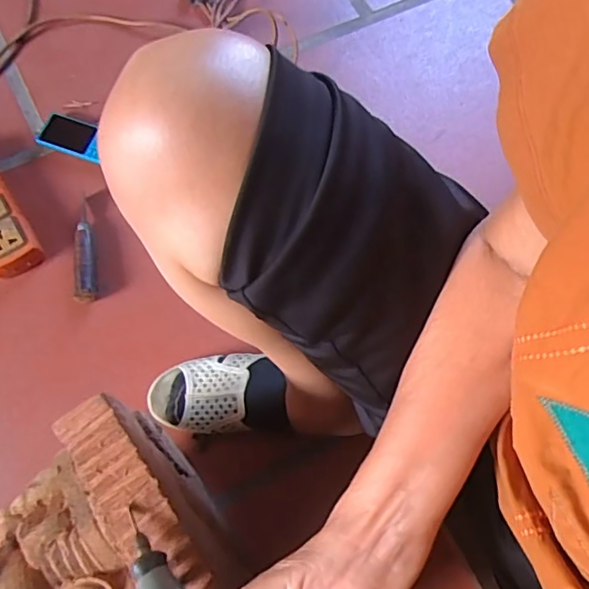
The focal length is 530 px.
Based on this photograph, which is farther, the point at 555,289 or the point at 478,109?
the point at 478,109

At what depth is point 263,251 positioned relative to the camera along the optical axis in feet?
0.86

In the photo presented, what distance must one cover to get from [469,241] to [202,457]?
406 mm

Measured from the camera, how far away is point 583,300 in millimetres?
226

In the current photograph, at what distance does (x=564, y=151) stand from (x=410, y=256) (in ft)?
0.34

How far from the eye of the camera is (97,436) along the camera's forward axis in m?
0.39

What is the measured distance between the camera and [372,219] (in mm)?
277

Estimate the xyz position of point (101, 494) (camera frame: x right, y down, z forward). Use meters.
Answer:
(-0.139, 0.144, 0.381)

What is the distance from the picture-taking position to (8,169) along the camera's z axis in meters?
0.72

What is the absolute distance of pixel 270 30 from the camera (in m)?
0.76

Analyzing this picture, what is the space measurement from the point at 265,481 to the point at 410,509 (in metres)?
0.33

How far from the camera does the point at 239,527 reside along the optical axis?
1.931 ft

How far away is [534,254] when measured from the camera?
0.29 m

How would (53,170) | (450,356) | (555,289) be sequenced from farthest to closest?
(53,170) → (450,356) → (555,289)

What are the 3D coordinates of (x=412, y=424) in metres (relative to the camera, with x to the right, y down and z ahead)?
(0.070, 0.077, 0.313)

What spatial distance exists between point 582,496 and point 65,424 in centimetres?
34.1

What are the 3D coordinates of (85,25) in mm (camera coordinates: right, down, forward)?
(-313, -404, 797)

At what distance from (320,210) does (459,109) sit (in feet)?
2.01

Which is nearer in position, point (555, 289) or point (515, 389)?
point (555, 289)

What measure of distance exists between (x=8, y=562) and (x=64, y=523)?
61 millimetres

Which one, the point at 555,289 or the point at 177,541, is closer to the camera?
the point at 555,289

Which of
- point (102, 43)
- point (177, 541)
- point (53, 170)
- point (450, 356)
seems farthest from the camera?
point (102, 43)

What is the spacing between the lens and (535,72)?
24.9 cm
